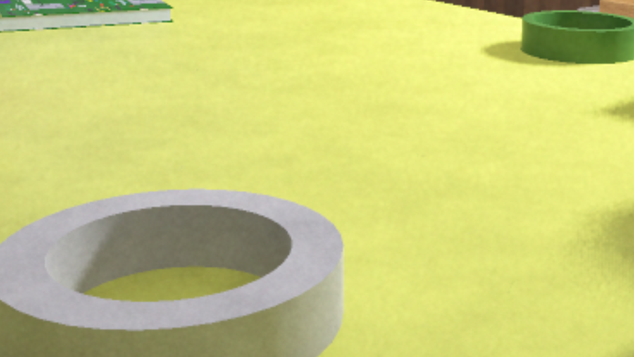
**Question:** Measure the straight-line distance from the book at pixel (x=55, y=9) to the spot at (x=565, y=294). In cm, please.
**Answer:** ~59.3cm

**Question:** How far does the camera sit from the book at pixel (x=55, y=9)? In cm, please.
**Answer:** The camera is 80.8cm from the book at pixel (x=55, y=9).

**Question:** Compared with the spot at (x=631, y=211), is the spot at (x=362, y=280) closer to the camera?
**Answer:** Yep

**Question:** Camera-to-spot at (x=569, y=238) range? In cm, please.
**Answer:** 37.5cm from the camera.

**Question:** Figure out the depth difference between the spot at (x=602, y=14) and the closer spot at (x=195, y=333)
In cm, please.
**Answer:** About 47.5cm.

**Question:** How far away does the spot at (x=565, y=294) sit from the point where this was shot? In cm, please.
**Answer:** 32.9cm from the camera.

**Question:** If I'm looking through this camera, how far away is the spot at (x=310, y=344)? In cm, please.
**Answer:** I'd say 28.9cm.

